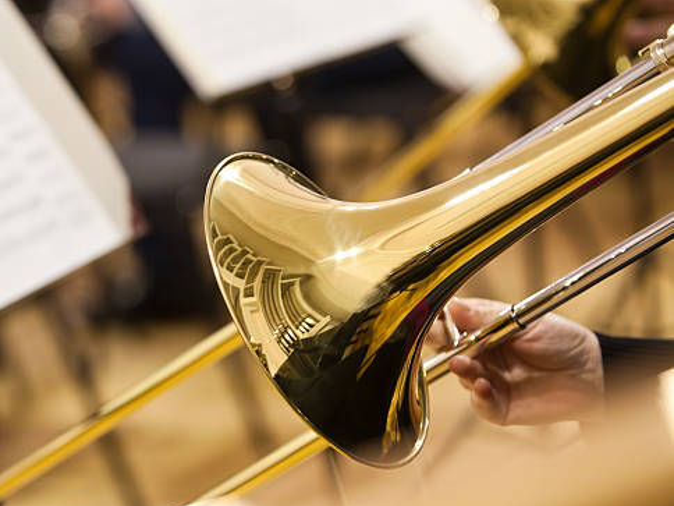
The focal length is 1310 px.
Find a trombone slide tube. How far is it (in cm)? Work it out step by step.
Position in the image: (553, 296)
Endpoints: (425, 374), (673, 223)
Size in pixels = sqrt((673 - 425)^2 + (374 - 223)^2) = 290 px
Physical size: about 19.0 cm
Depth = focal length * physical size / size in pixels = 1310 * 19.0 / 290 = 85.8 cm
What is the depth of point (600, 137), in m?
0.735
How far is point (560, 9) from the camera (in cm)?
120.4
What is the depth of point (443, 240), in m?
0.781
